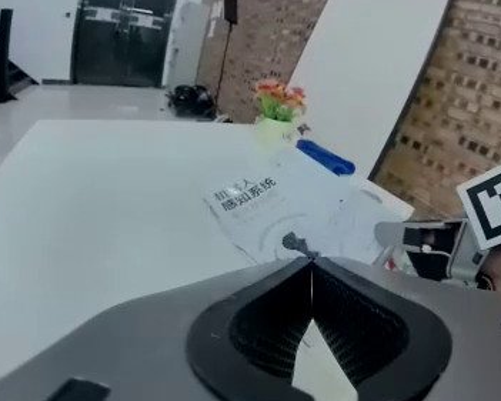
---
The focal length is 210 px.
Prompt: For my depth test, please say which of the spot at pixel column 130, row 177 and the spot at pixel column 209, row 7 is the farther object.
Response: The spot at pixel column 209, row 7 is more distant.

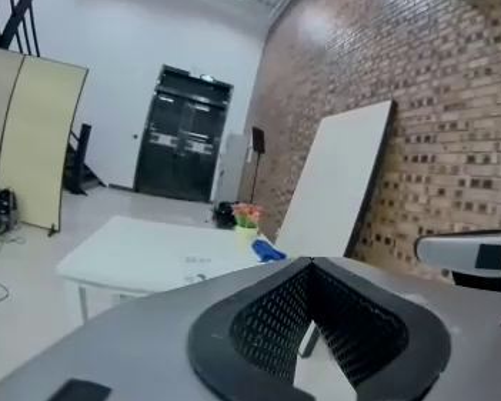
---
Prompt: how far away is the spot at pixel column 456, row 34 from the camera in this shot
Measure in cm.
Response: Close to 64.6 cm.

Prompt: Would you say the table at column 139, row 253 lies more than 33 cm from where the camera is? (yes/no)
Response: Yes.

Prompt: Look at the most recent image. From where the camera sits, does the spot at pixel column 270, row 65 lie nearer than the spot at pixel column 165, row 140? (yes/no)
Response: Yes.

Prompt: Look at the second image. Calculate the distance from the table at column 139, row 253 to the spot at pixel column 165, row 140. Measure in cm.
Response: 517.7 cm

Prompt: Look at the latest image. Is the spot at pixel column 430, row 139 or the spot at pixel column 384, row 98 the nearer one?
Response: The closer one is the spot at pixel column 430, row 139.

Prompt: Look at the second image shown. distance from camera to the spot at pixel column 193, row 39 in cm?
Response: 482.1 cm.

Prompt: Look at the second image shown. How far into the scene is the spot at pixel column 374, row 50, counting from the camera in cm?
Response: About 132.5 cm from the camera.

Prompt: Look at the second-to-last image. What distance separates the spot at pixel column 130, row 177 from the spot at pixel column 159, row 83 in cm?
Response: It's about 510.9 cm.

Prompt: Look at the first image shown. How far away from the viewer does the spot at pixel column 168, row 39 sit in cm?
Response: The depth is 388.2 cm.

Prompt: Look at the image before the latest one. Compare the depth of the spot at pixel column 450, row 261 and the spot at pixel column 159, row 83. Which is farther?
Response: The spot at pixel column 159, row 83 is farther.

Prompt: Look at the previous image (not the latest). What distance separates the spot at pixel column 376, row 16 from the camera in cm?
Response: Close to 80.7 cm.

